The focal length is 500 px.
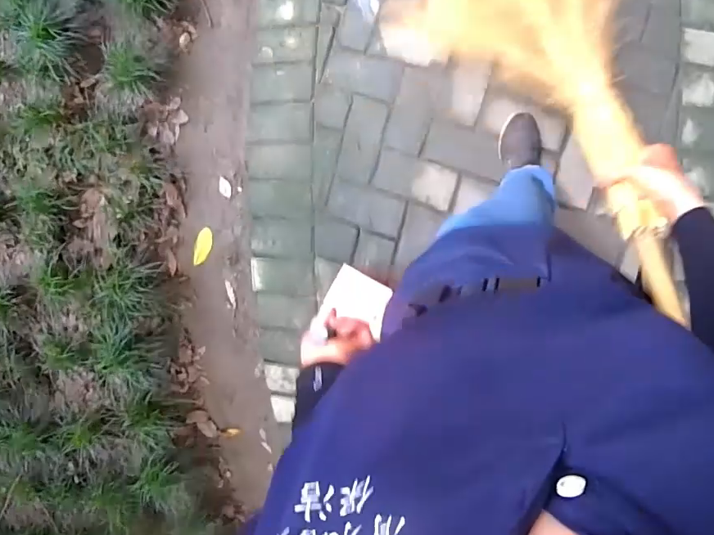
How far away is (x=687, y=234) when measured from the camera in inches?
18.01

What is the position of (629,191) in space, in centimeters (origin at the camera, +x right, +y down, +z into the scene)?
(31.7, -8.6, 52.2)

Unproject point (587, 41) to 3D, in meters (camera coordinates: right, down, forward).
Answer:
(0.349, -0.354, 0.667)

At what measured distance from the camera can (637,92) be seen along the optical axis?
1109mm

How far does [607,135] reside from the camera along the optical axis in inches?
22.72

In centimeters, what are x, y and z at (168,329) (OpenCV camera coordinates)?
(-71.8, 24.0, 179.4)

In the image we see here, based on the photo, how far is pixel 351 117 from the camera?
144.9 centimetres

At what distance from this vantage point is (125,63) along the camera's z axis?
150.9 centimetres

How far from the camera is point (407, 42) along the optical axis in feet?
4.348

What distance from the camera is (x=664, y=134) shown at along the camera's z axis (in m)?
1.109

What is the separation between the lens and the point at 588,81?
2.055 feet

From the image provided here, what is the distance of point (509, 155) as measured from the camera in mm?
1254
